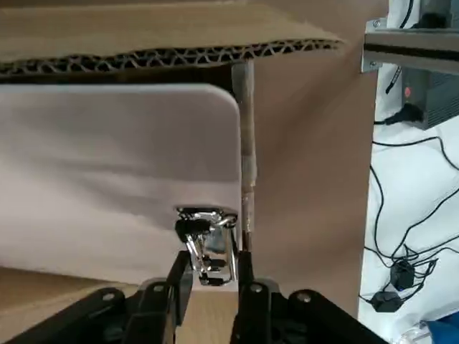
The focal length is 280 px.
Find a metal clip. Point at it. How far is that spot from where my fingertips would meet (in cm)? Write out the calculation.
Where the fingertips would meet: at (216, 266), depth ≈ 15.6 cm
Metal clip: at (206, 228), depth ≈ 13.6 cm
Ahead = object depth - fingertip depth = 13.6 - 15.6 = -2.0 cm
Right of the fingertips ≈ -0.4 cm
Down from the fingertips ≈ -2.5 cm
Straight-line distance = sqrt(ahead^2 + right^2 + down^2) = sqrt((-2.0)^2 + (-0.4)^2 + (-2.5)^2) = 3.2 cm
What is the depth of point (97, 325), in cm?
9.5
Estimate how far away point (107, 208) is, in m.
0.141
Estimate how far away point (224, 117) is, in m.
0.113
